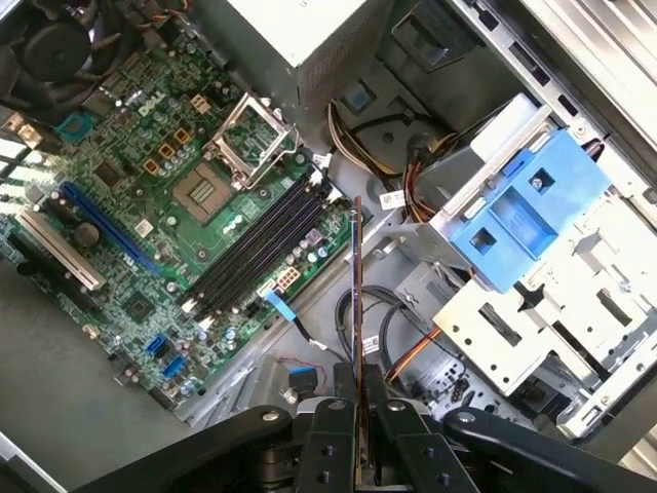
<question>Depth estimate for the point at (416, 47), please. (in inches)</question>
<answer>Close to 8.5 in.</answer>
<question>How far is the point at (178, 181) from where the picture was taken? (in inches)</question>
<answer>I'd say 13.7 in.</answer>
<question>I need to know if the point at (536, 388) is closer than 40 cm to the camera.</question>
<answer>yes</answer>
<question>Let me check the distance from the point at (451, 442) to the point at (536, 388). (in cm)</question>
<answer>Approximately 17.4 cm.</answer>
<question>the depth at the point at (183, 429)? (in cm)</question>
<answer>Estimated at 35.6 cm.</answer>
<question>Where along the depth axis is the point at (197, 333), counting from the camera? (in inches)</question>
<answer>Approximately 13.8 in.</answer>
